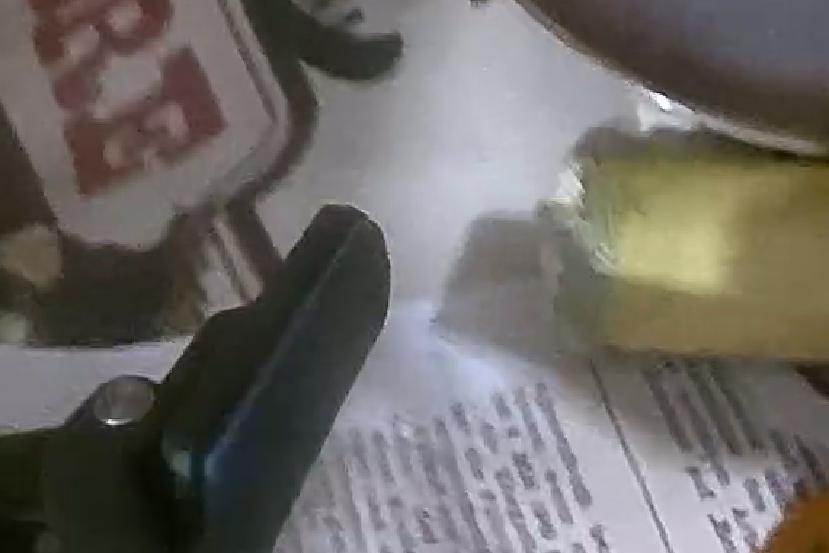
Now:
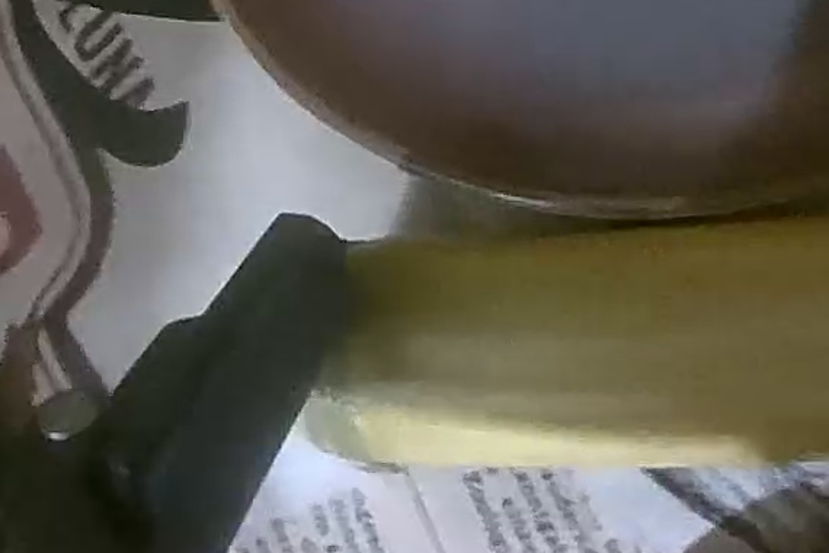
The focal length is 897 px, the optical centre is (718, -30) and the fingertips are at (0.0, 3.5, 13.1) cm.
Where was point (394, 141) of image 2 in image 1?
[637, 78]
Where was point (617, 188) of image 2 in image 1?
[808, 137]
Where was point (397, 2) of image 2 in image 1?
out of view
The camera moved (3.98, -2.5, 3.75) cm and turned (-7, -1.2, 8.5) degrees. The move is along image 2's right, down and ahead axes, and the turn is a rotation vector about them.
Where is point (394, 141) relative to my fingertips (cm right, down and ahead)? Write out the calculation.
Same point in image 1: (637, 78)
Lens distortion: noticeable, but triangulation still works here
Corrected for the turn = (637, 78) rotated by (7, 1.2, -8.5) degrees = (665, -23)
Parallax in x = 665 − 394 = 271 px
Pixels from centre = 665 − 718 = -53 px
Depth = (focal length × move right − pixels from centre × move ahead) / parallax = (897 × 3.98 − (-53) × 3.75) / 271 = (3570.06 − (-198.75)) / 271 = 3768.81 / 271 = 13.9 cm
Right of the camera ≈ -5.3 cm
Down from the camera ≈ 2.8 cm
Offset = (right, down, depth) − fingertips = (-5.3, 2.8, 13.9) − (0.0, 3.5, 13.1) = (-5.3, -0.7, 0.8) cm
Between the fingers? no
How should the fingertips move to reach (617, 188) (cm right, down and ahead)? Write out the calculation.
Same point in image 1: (808, 137)
Lens distortion: small
Corrected for the turn = (808, 137) rotated by (7, 1.2, -8.5) degrees = (841, 10)
Parallax in x = 841 − 617 = 224 px
Pixels from centre = 841 − 718 = 123 px
Depth = (focal length × move right − pixels from centre × move ahead) / parallax = (897 × 3.98 − 123 × 3.75) / 224 = (3570.06 − 461.25) / 224 = 3108.81 / 224 = 13.9 cm
Right of the camera = (x − centre x) × depth / focal length = (617 − 718) × 13.9 / 897 = -1.6 cm
Down from the camera = (y − centre y) × depth / focal length = (188 − (-30)) × 13.9 / 897 = 3.4 cm
Offset = (right, down, depth) − fingertips = (-1.6, 3.4, 13.9) − (0.0, 3.5, 13.1) = (-1.6, -0.1, 0.8) cm
Between the fingers? maybe
